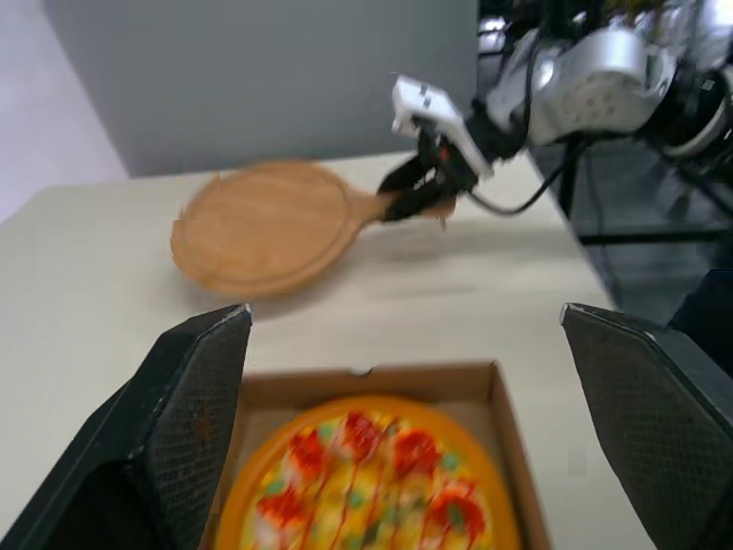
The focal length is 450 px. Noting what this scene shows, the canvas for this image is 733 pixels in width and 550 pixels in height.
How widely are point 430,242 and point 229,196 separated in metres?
0.224

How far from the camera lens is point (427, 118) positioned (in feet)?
1.183

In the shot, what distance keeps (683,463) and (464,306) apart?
0.334 metres

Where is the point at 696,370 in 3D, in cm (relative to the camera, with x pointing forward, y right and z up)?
(6.5, 4.8, -1.4)

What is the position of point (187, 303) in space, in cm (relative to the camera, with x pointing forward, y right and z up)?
(46.0, -18.6, -2.8)

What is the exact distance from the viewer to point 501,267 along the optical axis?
0.429 metres

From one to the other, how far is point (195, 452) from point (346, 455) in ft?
0.746

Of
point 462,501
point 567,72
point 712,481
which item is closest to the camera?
point 712,481

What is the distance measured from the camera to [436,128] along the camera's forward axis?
368 millimetres

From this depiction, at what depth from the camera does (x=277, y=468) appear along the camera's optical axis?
0.916 feet

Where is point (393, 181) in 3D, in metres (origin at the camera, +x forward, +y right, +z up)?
(0.437, 0.024, 0.091)

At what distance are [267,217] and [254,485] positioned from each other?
27.8cm

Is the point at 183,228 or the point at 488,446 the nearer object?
the point at 488,446

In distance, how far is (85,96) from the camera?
79.7 centimetres

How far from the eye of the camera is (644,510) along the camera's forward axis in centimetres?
7.4

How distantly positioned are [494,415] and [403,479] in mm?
83

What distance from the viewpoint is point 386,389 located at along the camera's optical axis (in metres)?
0.324

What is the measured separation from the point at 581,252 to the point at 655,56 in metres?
0.173

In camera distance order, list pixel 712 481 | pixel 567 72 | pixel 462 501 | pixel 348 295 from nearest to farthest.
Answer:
1. pixel 712 481
2. pixel 462 501
3. pixel 567 72
4. pixel 348 295

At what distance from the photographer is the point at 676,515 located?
0.066 meters

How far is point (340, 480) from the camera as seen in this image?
0.267 meters
